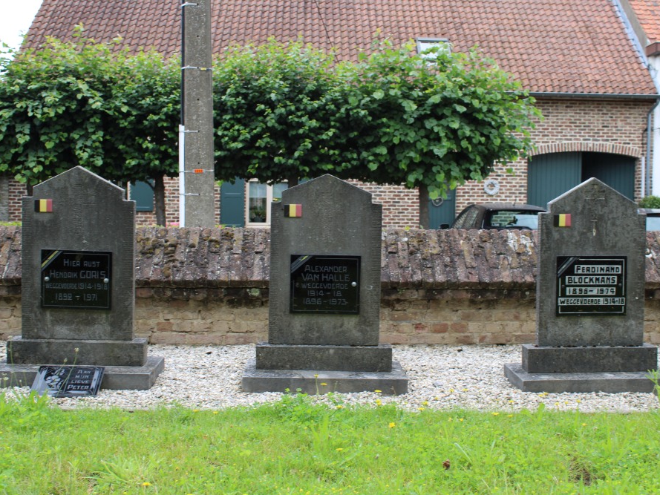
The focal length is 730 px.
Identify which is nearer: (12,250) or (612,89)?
(12,250)

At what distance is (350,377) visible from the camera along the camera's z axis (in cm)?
540

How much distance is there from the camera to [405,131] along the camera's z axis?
11018 millimetres

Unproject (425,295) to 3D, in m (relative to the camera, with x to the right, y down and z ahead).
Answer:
(0.91, 0.46, 7.03)

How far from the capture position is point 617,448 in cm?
373

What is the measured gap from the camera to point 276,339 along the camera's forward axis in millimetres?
5646

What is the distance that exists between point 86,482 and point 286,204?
2766 millimetres

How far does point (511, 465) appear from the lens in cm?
357

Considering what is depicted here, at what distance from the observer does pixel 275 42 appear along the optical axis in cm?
1222

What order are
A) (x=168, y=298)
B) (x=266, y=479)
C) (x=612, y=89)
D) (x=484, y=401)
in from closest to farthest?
(x=266, y=479) → (x=484, y=401) → (x=168, y=298) → (x=612, y=89)

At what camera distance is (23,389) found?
207 inches

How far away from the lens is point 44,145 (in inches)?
439

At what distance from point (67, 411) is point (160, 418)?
25.6 inches

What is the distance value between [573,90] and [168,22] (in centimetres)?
990

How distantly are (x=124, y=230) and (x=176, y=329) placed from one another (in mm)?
1664

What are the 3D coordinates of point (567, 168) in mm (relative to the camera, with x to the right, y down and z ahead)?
(5916, -1959, 18162)

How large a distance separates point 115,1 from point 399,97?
10898 mm

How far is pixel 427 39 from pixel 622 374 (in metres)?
13.9

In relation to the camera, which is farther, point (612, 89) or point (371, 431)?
point (612, 89)

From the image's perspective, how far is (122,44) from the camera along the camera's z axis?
58.0 feet

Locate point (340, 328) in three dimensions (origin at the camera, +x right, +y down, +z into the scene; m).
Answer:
(0.08, 0.62, 5.67)

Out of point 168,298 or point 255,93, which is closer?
point 168,298

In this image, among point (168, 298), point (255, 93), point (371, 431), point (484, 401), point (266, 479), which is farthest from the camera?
point (255, 93)
